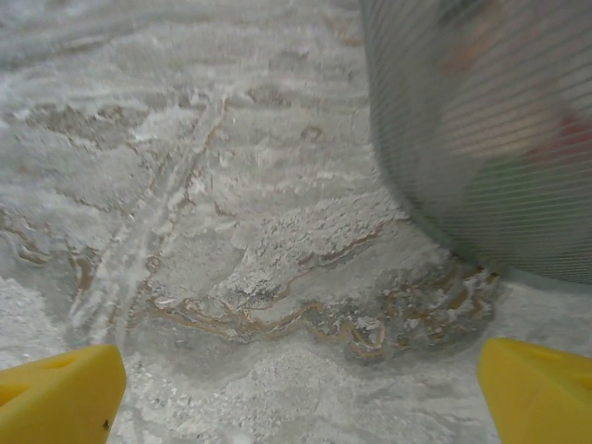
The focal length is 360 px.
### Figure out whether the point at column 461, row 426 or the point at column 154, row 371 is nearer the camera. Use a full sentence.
Between the point at column 154, row 371 and the point at column 461, row 426, the lens is nearest to the point at column 461, row 426.

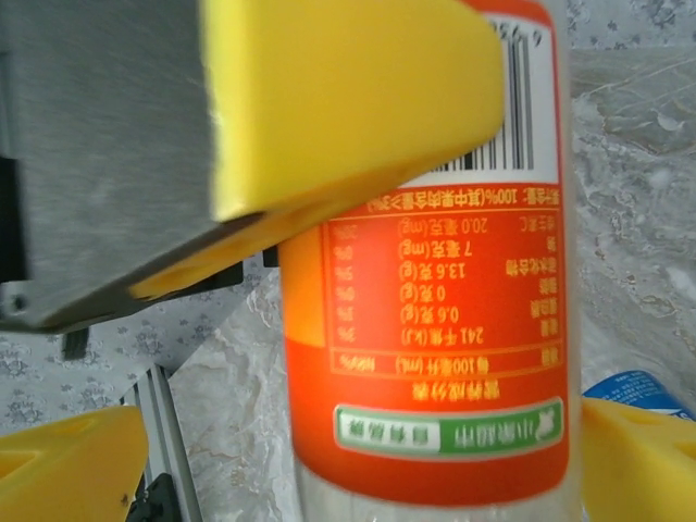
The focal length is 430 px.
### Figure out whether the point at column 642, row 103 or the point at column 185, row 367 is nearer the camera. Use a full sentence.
Between the point at column 185, row 367 and the point at column 642, row 103, the lens is nearest to the point at column 642, row 103.

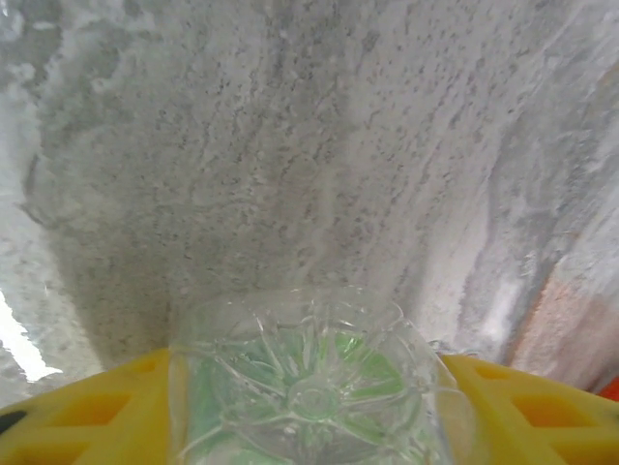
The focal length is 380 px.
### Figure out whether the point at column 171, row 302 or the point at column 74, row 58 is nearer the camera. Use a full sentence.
Between the point at column 74, row 58 and the point at column 171, row 302, the lens is nearest to the point at column 74, row 58.

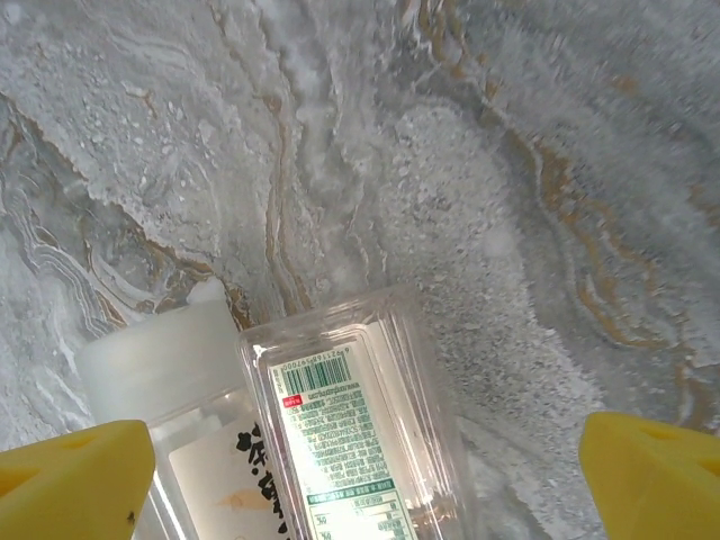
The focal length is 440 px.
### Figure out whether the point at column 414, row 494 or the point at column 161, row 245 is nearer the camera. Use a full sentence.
Between the point at column 161, row 245 and the point at column 414, row 494, the lens is nearest to the point at column 414, row 494.

